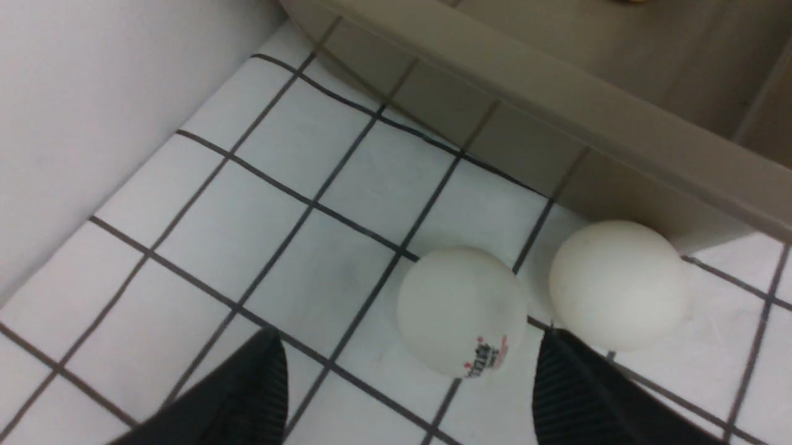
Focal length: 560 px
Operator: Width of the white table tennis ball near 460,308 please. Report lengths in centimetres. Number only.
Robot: 3.9
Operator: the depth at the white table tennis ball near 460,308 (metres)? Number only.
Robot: 0.160
